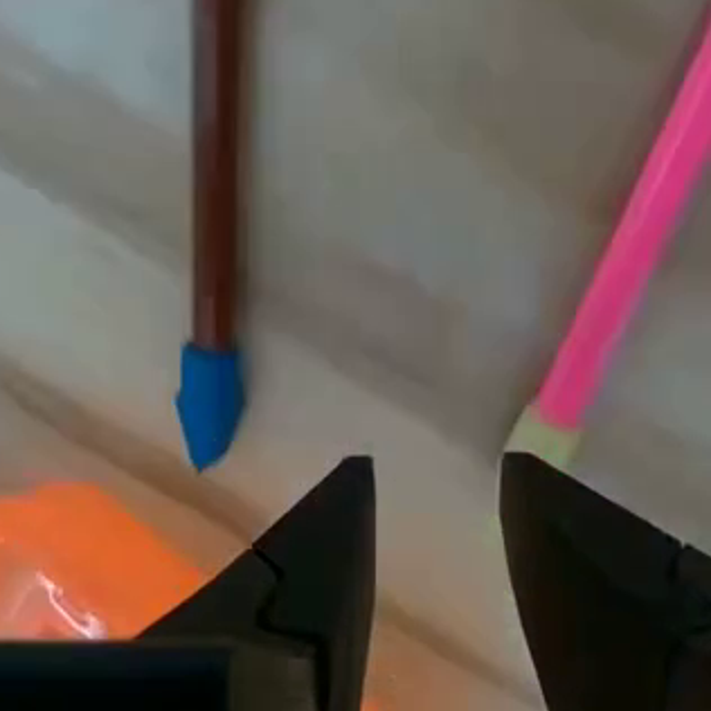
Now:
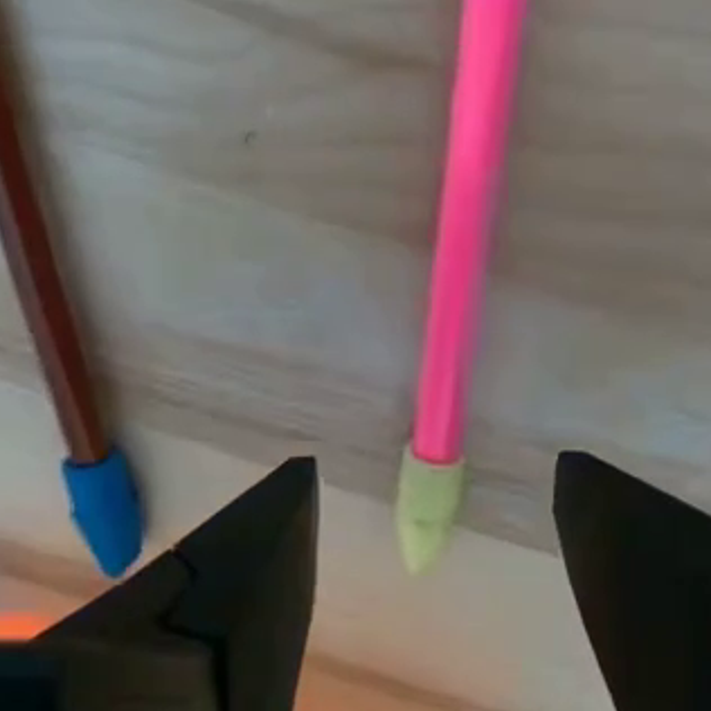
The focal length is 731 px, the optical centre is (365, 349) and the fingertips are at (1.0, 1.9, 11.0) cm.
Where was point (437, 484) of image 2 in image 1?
[554, 447]
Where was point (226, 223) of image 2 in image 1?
[413, 148]
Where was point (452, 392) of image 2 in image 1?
[592, 361]
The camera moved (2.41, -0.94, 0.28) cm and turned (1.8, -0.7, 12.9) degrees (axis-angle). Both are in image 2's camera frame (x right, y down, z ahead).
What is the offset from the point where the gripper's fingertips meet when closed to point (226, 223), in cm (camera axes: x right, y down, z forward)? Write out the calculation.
In image 1: (413, 148)
Lens distortion: small
Without the rotation = (413, 148) rotated by (-1.8, 0.7, -12.9) degrees = (378, 166)
Parallax in x = 378 - 226 = 152 px
Pixels from centre = 378 - 365 = 13 px
Depth = (focal length × move right - pixels from centre × move ahead) / parallax = (731 × 2.41 - 13 × 0.28) / 152 = (1761.71 - 3.64) / 152 = 1758.07 / 152 = 11.6 cm
Right of the camera = (x - centre x) × depth / focal length = (226 - 365) × 11.6 / 731 = -2.2 cm
Down from the camera = (y - centre y) × depth / focal length = (223 - 349) × 11.6 / 731 = -2.0 cm
Offset = (right, down, depth) - fingertips = (-2.2, -2.0, 11.6) - (1.0, 1.9, 11.0) = (-3.2, -3.9, 0.6) cm
Between the fingers? no
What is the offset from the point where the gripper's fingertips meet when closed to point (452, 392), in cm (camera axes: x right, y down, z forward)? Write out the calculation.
In image 1: (592, 361)
Lens distortion: small
Without the rotation = (592, 361) rotated by (-1.8, 0.7, -12.9) degrees = (601, 332)
Parallax in x = 601 - 452 = 149 px
Pixels from centre = 601 - 365 = 236 px
Depth = (focal length × move right - pixels from centre × move ahead) / parallax = (731 × 2.41 - 236 × 0.28) / 149 = (1761.71 - 66.08) / 149 = 1695.63 / 149 = 11.4 cm
Right of the camera = (x - centre x) × depth / focal length = (452 - 365) × 11.4 / 731 = 1.4 cm
Down from the camera = (y - centre y) × depth / focal length = (392 - 349) × 11.4 / 731 = 0.7 cm
Offset = (right, down, depth) - fingertips = (1.4, 0.7, 11.4) - (1.0, 1.9, 11.0) = (0.4, -1.2, 0.4) cm
Between the fingers? maybe
